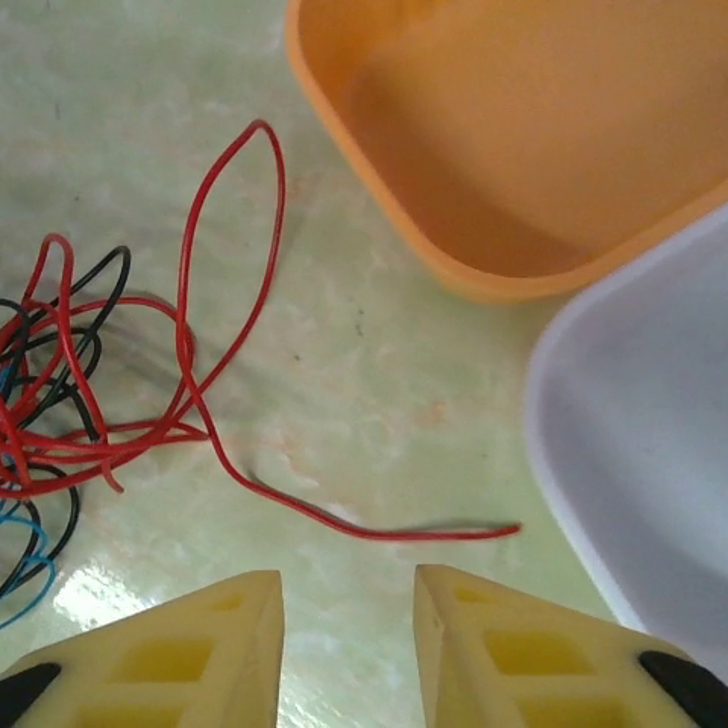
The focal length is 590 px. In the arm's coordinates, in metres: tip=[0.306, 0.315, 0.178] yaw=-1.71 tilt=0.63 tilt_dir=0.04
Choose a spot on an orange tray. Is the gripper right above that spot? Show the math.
Orange tray: at (577, 137)
Going straight down, the gripper lands at: (397, 521)
Error right in the picture ≈ 0.086 m
Error up in the picture ≈ 0.164 m
Picture right, in the arm's axes = (cos(yaw), sin(yaw)) = (cos(-1.71), sin(-1.71)) = (-0.139, -0.990)
Picture up, in the arm's axes = (-sin(yaw), cos(yaw)) = (0.990, -0.139)
Move = error right × picture right + error up × picture up = 0.086 × (-0.139, -0.990) + 0.164 × (0.990, -0.139) = (0.150, -0.108) m
New position = tip + move = (0.306, 0.315) + (0.150, -0.108) = (0.456, 0.207) m
Length of the move = √(0.150² + (-0.108)²) = 0.185 m
Lined up (within 0.02 m)? 0.185 ≥ 0.02, so no
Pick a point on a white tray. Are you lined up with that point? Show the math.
White tray: at (698, 455)
Going straight down, the gripper lands at: (397, 521)
Error right in the picture ≈ 0.122 m
Error up in the picture ≈ 0.023 m
Picture right, in the arm's axes = (cos(yaw), sin(yaw)) = (cos(-1.71), sin(-1.71)) = (-0.139, -0.990)
Picture up, in the arm's axes = (-sin(yaw), cos(yaw)) = (0.990, -0.139)
Move = error right × picture right + error up × picture up = 0.122 × (-0.139, -0.990) + 0.023 × (0.990, -0.139) = (0.006, -0.124) m
New position = tip + move = (0.306, 0.315) + (0.006, -0.124) = (0.312, 0.191) m
Length of the move = √(0.006² + (-0.124)²) = 0.124 m
Lined up (within 0.02 m)? 0.124 ≥ 0.02, so no
